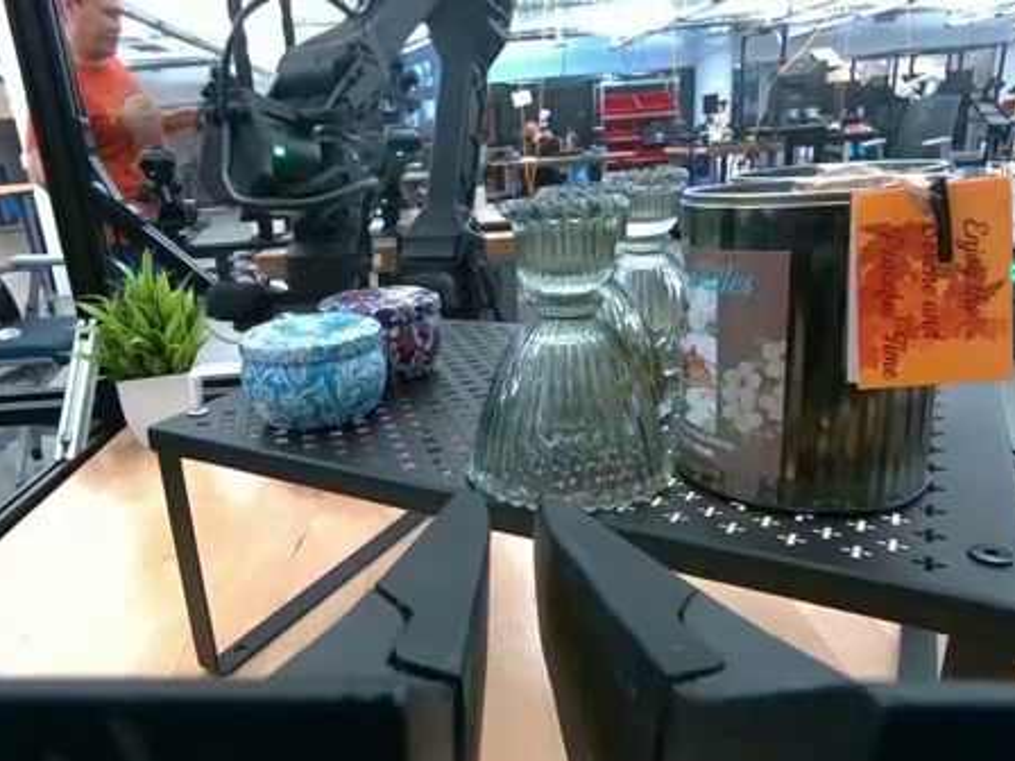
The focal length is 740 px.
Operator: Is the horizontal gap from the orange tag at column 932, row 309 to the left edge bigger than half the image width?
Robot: Yes
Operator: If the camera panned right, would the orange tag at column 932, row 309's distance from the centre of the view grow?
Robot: No
